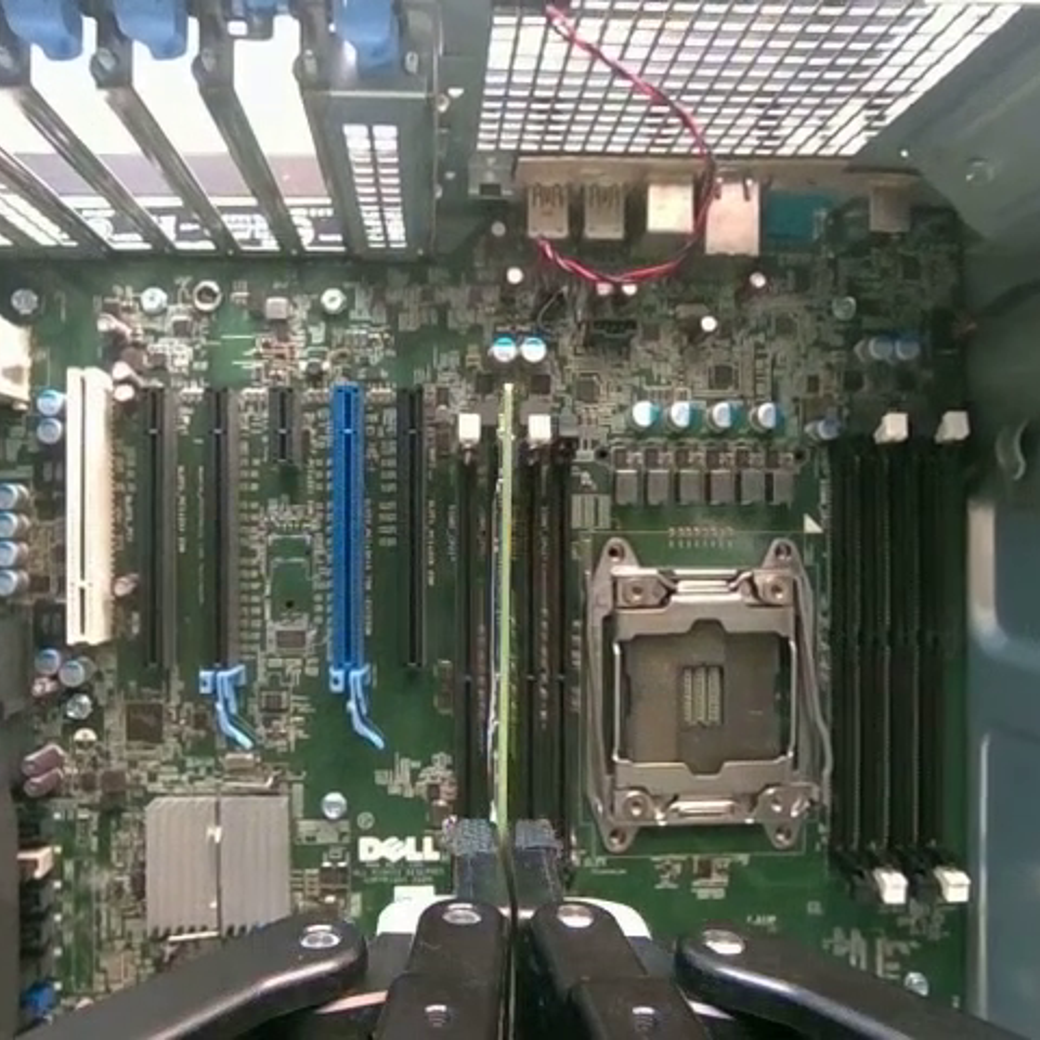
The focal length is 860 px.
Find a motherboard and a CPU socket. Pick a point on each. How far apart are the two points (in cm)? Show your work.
Motherboard: at (388, 553), depth ≈ 27.9 cm
CPU socket: at (707, 735), depth ≈ 28.0 cm
Difference in the image plane ≈ 12.1 cm
Depth difference = 28.0 − 27.9 = 0.1 cm
Straight-line distance = √(difference in the image plane² + depth difference²) = √(12.1² + 0.1²) = 12.1 cm
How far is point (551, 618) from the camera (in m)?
0.278
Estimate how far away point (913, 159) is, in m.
0.238
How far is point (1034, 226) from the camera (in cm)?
22.8
